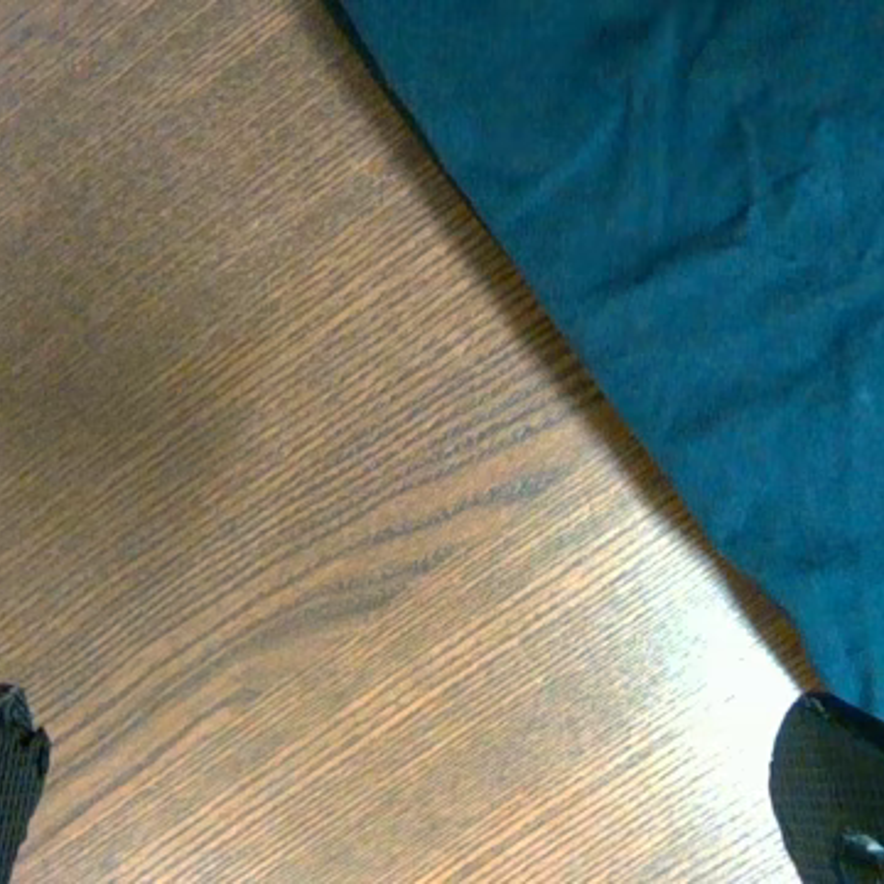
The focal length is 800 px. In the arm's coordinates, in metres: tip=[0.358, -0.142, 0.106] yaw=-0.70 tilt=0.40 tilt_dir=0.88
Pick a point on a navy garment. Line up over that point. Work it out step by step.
Navy garment: pixel (836, 207)
Spot straight below the gripper: (409, 557)
Error right in the image ≈ 0.100 m
Error up in the image ≈ 0.087 m
Image right, in the arm's axes = (cos(yaw), sin(yaw)) = (cos(-0.70), sin(-0.70)) = (0.765, -0.644)
Image up, in the arm's axes = (-sin(yaw), cos(yaw)) = (0.644, 0.765)
Move = error right · image right + error up · image up = 0.100 · (0.765, -0.644) + 0.087 · (0.644, 0.765) = (0.133, 0.002) m
Goal = tip + move = (0.358, -0.142) + (0.133, 0.002) = (0.491, -0.140) m
Distance to move = √(0.133² + 0.002²) = 0.133 m
Already lined up (within 0.02 m)? 0.133 ≥ 0.02, so no
